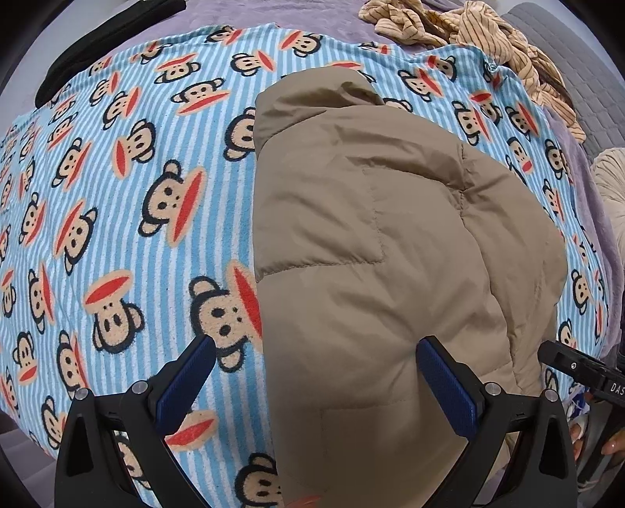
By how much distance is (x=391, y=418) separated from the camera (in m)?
0.10

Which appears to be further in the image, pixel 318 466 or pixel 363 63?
pixel 363 63

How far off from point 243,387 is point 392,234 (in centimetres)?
16.3

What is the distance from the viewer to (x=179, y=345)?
0.573 feet

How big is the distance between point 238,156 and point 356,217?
0.554 feet

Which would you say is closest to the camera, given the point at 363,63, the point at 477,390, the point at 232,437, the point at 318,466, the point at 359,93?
the point at 477,390

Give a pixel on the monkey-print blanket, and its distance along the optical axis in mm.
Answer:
(117, 219), 185 mm

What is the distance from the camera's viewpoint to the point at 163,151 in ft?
0.67

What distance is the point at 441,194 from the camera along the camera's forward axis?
0.13 m

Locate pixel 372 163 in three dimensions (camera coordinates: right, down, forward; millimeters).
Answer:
(32, -58, 124)

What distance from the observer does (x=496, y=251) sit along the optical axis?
0.393ft

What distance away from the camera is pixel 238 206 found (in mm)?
210

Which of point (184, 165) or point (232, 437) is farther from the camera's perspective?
point (184, 165)

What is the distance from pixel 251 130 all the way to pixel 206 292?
0.18 m

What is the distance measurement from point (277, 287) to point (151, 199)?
0.18 m

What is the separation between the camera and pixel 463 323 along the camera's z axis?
107 mm

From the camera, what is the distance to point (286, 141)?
139 mm

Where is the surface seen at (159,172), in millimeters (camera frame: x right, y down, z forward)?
(-164, -100, 202)
